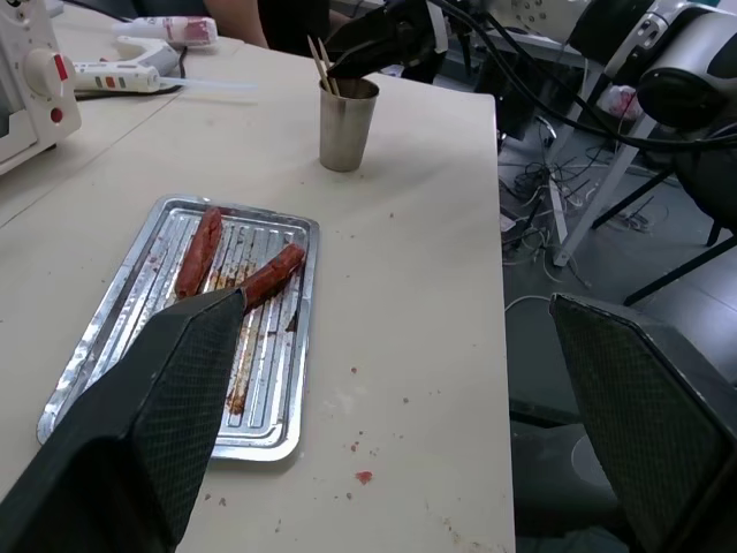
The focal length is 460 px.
Which is the closer of the two, the spot at pixel (412, 536) or the spot at pixel (724, 525)?
Answer: spot at pixel (724, 525)
Compute the depth of the spot at pixel (418, 497) in camera coordinates. In inches, please. Just the number.
Answer: 10.2
What's the distance between the spot at pixel (54, 358) and the spot at pixel (138, 259)? In inches, please. Just the number.
Answer: 3.6
Depth estimate for the spot at pixel (54, 358), please. In inches, please. Just the number.
Answer: 10.9
What is the distance between the camera and the spot at pixel (654, 460)? In inches, please. Just the number.
Answer: 2.6
I'd like to know the distance between the spot at pixel (643, 455) and the spot at pixel (412, 536). In inches, please. Just the number.
Answer: 8.2
Say the depth of the spot at pixel (643, 455). In inches, please. Just the number.
Answer: 2.7
Tell me if the spot at pixel (138, 259) is beyond 8 inches from the camera.
Answer: Yes
